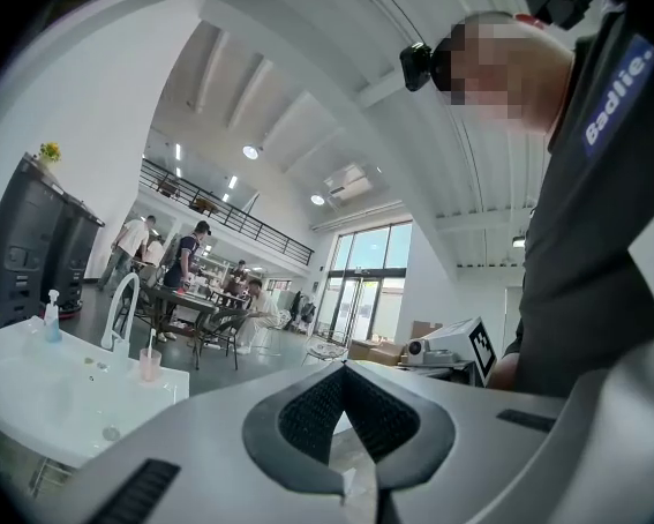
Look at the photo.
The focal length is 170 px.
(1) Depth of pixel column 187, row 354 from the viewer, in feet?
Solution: 5.1 ft
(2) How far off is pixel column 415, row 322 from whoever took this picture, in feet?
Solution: 11.1 ft
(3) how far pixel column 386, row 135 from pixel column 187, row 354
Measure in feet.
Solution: 10.0 ft
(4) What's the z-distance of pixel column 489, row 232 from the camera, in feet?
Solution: 6.4 ft
